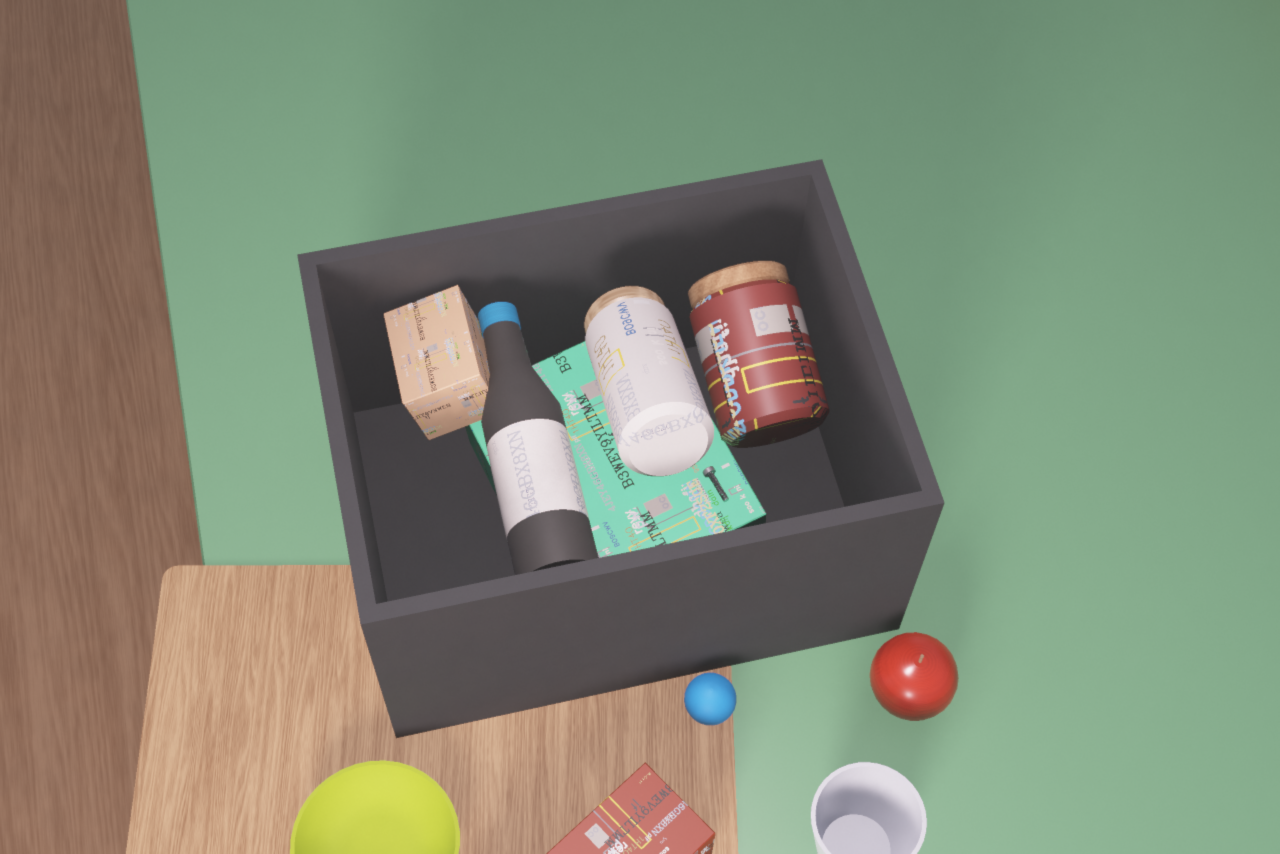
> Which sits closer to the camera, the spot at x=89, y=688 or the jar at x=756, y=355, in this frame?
the jar at x=756, y=355
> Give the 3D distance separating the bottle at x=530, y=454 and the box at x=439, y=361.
0.4 feet
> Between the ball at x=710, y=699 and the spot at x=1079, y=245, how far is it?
1.8 feet
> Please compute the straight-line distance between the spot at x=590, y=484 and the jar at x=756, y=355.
0.5 feet
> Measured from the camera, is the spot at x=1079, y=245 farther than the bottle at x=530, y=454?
yep
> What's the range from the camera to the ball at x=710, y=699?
4.4 feet
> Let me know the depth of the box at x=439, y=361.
4.3 feet
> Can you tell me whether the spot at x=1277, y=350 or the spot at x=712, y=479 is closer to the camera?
the spot at x=712, y=479
